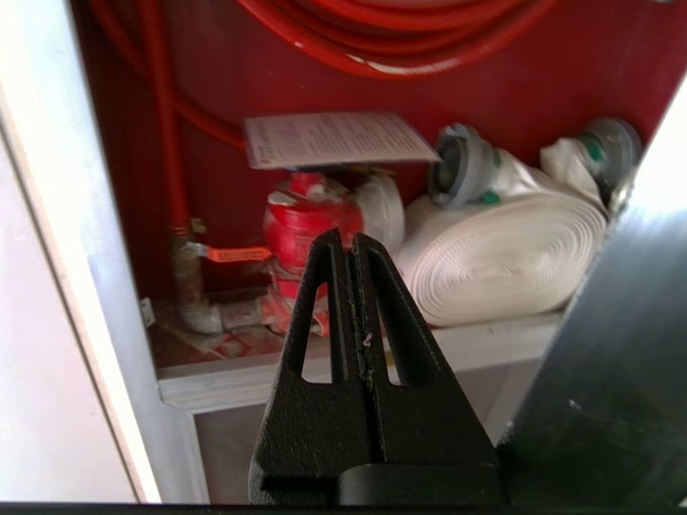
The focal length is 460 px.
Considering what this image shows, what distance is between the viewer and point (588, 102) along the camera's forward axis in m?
0.691

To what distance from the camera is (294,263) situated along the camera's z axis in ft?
1.851

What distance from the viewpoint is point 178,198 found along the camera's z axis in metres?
0.520

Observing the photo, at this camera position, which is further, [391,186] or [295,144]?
[391,186]

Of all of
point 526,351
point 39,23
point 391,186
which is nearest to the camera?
point 39,23

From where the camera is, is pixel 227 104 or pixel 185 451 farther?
pixel 185 451

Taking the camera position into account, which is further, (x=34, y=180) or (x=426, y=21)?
(x=34, y=180)

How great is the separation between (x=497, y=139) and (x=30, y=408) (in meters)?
0.930

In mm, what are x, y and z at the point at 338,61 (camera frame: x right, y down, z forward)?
(-6, -193, 456)

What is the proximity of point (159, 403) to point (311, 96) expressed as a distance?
0.437 meters

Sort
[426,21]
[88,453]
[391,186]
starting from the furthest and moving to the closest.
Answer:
[88,453] > [391,186] > [426,21]

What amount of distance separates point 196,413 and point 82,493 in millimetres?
600

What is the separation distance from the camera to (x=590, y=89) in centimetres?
67.9

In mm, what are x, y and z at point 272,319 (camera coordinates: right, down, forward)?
(-101, 86, 645)

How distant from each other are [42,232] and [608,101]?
32.87 inches

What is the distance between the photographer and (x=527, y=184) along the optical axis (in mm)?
610

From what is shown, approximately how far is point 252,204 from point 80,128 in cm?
30.1

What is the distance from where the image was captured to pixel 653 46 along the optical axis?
629mm

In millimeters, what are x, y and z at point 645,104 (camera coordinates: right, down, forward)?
(393, -201, 636)

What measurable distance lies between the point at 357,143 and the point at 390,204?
9.6 cm

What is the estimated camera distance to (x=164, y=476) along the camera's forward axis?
26.84 inches

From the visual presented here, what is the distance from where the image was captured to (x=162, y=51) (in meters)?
0.436

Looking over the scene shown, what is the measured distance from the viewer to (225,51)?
0.519m
